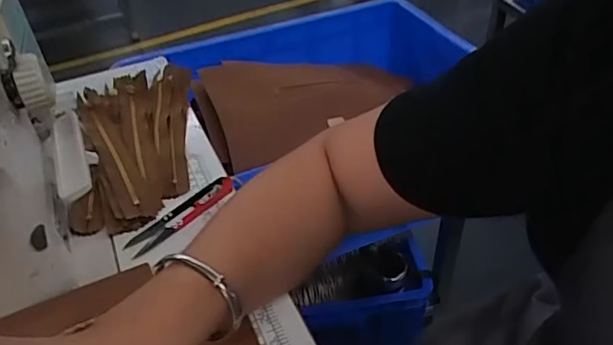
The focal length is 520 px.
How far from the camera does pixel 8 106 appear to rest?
0.359 meters

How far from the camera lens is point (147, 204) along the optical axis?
44.9 cm

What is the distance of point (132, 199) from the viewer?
449 mm

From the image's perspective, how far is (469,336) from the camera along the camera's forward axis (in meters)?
0.510

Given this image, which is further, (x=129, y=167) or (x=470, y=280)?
(x=470, y=280)

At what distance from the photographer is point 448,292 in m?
0.930

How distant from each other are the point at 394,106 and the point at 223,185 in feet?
0.579

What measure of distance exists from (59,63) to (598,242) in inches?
77.20

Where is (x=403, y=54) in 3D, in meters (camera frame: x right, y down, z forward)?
(0.163, -0.199, 0.875)

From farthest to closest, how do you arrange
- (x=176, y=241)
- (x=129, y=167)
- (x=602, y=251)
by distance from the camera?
(x=129, y=167) → (x=176, y=241) → (x=602, y=251)

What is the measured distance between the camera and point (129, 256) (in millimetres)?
414

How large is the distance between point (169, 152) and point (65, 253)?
0.477 ft

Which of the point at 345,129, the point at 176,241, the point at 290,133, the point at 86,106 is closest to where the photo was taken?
the point at 345,129

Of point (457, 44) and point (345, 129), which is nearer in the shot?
point (345, 129)

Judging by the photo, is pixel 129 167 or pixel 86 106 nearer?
pixel 129 167

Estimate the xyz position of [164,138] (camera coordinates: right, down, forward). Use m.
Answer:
(-0.140, -0.034, 0.509)

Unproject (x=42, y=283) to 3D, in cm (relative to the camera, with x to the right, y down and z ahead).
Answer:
(-18.6, 7.8, 36.6)

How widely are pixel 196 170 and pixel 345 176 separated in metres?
0.177

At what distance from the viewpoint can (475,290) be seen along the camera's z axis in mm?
929

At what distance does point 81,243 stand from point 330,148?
22.0 cm

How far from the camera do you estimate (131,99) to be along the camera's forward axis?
0.556m

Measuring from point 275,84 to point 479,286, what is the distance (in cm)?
52.0

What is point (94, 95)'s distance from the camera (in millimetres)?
551
